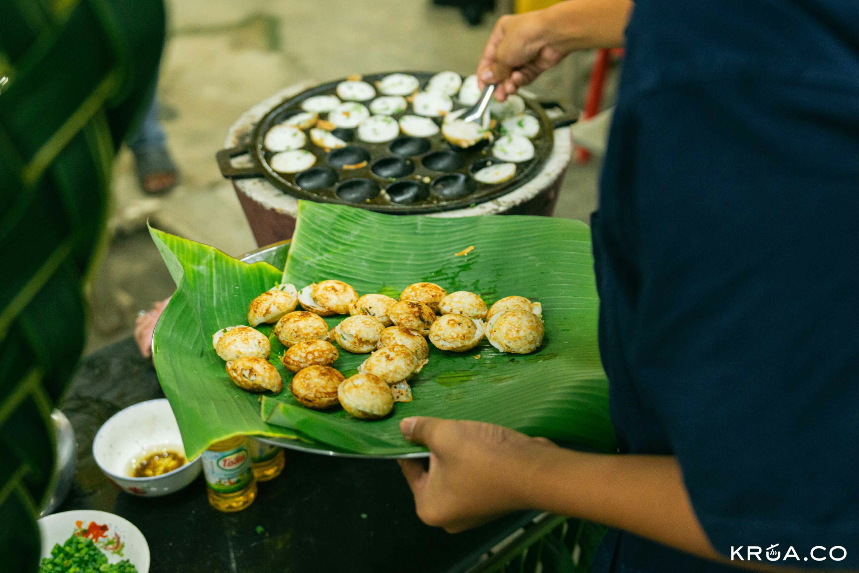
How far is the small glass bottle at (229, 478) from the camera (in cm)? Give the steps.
Opposite edges: (221, 441), (236, 511)
True size ~ 6.2 cm
Size in the image = sqrt((236 - 221)**2 + (511 - 441)**2) = 72 px
Focal length ~ 1260 px
Distance = focal length * true size / size in the image = 1260 * 6.2 / 72 = 108.5 cm
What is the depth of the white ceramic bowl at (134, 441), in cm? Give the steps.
Opposite edges: (122, 409), (170, 493)
True size ~ 8.7 cm
Size in the image = sqrt((170 - 122)**2 + (493 - 409)**2) = 97 px
Distance = focal length * true size / size in the image = 1260 * 8.7 / 97 = 113.0 cm
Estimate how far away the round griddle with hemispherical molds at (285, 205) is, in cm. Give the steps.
Opposite edges: (223, 149), (572, 149)
True size ~ 36.6 cm
Size in the image = 572 - 223 = 349 px
Distance = focal length * true size / size in the image = 1260 * 36.6 / 349 = 132.1 cm
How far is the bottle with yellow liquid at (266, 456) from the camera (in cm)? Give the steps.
Opposite edges: (257, 439), (257, 481)
True size ~ 3.7 cm
Size in the image = 481 - 439 = 42 px
Distance = focal length * true size / size in the image = 1260 * 3.7 / 42 = 111.0 cm
